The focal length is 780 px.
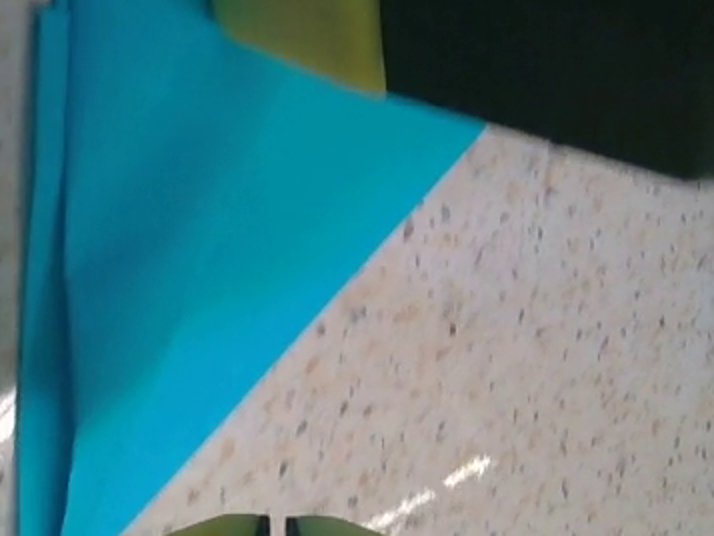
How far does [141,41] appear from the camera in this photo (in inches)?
4.15

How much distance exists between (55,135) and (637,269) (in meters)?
0.15

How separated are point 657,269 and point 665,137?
0.15 metres

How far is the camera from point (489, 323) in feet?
0.57

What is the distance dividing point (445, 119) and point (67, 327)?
0.256ft

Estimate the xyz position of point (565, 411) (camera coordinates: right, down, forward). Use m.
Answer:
(0.052, 0.036, 0.203)

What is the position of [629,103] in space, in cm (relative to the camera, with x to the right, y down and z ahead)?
(2.5, -1.6, 7.6)

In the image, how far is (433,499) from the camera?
0.18 meters

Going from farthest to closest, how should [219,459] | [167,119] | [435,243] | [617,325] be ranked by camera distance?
1. [617,325]
2. [435,243]
3. [219,459]
4. [167,119]

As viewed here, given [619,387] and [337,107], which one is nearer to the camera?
[337,107]

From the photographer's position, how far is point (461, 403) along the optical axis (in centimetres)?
17.4

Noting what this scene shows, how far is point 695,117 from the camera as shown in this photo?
0.07 meters

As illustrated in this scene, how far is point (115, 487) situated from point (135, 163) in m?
0.05

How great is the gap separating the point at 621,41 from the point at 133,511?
9.9 centimetres

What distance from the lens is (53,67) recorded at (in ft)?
0.32

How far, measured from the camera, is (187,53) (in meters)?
0.11

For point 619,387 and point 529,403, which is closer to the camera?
point 529,403

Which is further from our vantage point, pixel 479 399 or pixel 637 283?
pixel 637 283

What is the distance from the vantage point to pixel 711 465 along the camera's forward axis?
0.27 meters

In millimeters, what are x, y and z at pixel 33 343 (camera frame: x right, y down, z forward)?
(-46, 11, 106)

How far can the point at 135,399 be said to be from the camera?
0.391 feet

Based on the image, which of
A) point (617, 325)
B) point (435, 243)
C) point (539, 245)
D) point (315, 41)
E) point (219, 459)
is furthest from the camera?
point (617, 325)
